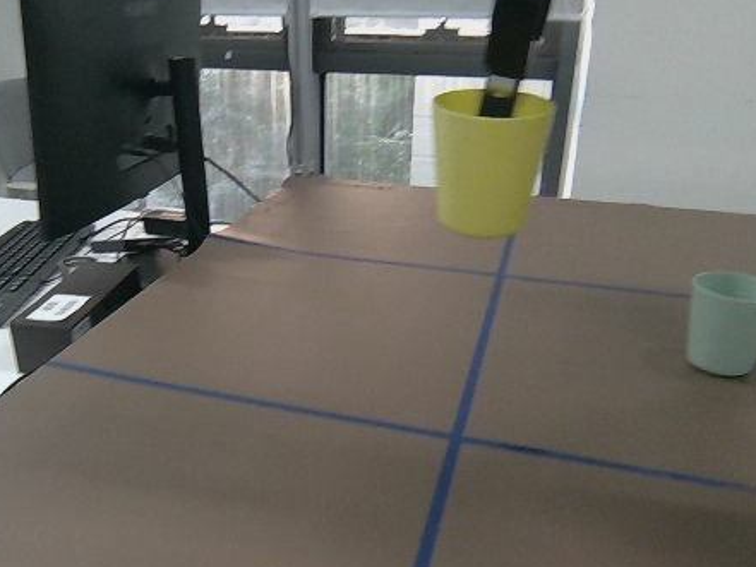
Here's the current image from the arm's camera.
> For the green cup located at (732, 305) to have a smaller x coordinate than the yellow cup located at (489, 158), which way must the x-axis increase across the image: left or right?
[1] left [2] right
[1]
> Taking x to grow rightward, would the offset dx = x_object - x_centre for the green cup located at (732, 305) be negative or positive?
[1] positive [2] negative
[1]
